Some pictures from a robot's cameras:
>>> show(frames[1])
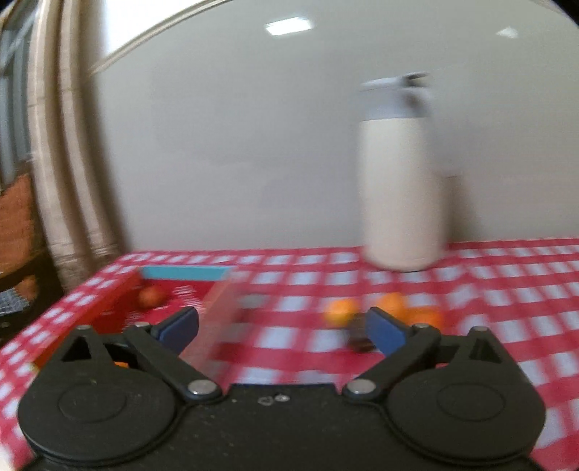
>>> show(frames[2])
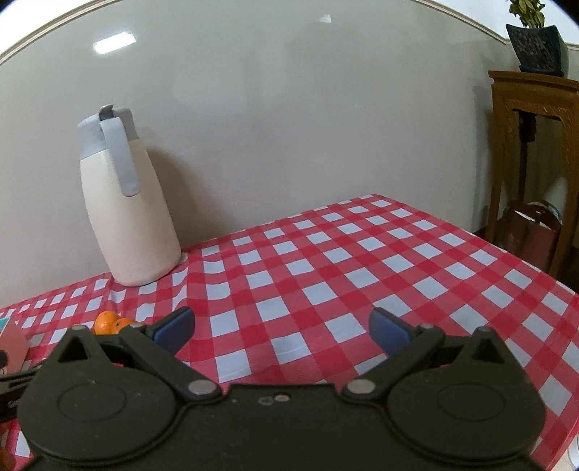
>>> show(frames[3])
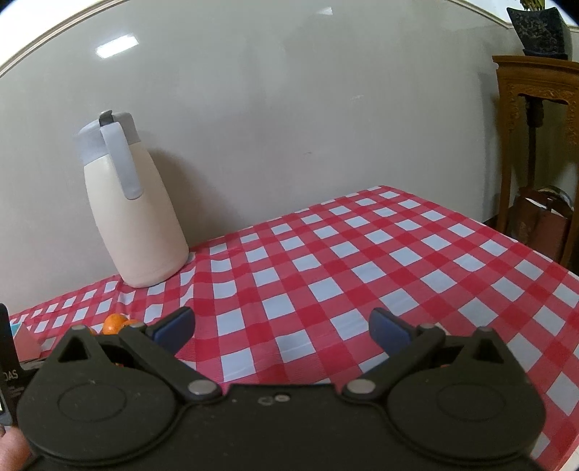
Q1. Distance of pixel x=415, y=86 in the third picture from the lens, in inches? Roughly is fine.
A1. 20 inches

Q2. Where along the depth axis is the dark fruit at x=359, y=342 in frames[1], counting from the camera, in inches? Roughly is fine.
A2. 9 inches

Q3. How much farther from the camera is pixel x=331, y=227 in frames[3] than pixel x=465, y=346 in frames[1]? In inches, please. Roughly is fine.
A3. 14 inches

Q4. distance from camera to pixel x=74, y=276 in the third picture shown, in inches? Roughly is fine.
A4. 18 inches

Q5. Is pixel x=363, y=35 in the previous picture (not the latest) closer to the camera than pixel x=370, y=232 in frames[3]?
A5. No

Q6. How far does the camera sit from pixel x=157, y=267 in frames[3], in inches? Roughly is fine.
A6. 15 inches

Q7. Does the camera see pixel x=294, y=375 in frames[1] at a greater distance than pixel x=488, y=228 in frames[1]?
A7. No

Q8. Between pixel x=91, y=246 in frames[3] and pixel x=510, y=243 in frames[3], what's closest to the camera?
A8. Pixel x=510, y=243 in frames[3]

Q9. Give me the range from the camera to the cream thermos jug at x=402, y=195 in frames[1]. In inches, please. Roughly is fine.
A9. 12 inches

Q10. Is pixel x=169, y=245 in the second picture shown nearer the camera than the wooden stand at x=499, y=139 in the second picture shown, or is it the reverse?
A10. Pixel x=169, y=245 in the second picture shown

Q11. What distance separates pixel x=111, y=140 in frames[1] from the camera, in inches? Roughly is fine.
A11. 23 inches

